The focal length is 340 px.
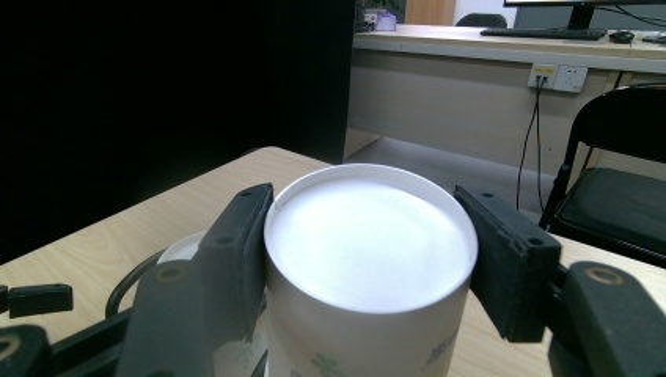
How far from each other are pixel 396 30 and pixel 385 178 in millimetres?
1782

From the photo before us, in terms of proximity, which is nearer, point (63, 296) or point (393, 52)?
point (63, 296)

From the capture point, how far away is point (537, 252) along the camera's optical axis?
68 millimetres

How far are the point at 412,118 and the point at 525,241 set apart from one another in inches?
63.23

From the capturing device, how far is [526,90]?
1276 millimetres

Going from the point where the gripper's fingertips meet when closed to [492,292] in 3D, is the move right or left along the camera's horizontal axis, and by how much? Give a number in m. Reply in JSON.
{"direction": "right", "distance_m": 0.029}

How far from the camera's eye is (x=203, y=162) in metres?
1.084

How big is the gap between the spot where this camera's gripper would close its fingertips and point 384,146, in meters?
1.835

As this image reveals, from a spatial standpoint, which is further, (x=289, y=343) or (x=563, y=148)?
(x=563, y=148)

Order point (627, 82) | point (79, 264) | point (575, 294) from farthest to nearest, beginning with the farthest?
1. point (627, 82)
2. point (79, 264)
3. point (575, 294)

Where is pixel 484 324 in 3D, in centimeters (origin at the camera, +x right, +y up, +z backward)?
(14.1, -12.6, -31.4)

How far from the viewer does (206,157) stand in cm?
108.9

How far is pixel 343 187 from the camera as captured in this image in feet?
0.348

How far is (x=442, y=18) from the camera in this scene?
363.9 centimetres

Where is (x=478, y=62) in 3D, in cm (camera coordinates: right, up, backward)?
(57.4, 49.5, -133.6)

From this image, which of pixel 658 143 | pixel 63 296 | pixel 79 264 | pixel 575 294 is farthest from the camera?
pixel 658 143

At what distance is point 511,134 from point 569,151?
56.9cm

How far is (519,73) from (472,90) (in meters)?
0.179

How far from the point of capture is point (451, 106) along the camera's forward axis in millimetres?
1470

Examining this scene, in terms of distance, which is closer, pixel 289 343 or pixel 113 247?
pixel 289 343

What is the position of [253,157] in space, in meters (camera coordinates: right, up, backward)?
(-0.149, 0.057, -0.646)

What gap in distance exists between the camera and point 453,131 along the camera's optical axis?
1510 mm

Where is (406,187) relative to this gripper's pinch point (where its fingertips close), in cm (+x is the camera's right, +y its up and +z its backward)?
(1.4, 0.7, 0.7)

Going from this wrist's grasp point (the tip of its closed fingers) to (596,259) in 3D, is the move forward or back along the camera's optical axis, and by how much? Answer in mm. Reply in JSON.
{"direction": "forward", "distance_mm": 273}

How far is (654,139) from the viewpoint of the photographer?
692 mm

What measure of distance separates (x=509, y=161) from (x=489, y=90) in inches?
12.11

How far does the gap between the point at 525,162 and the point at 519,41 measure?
46.8cm
